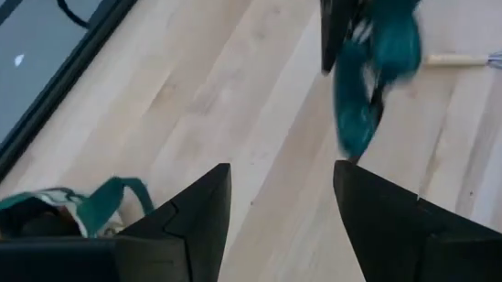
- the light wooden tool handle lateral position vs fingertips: 25.9 centimetres to the right
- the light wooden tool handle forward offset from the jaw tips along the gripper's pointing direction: 34.0 centimetres
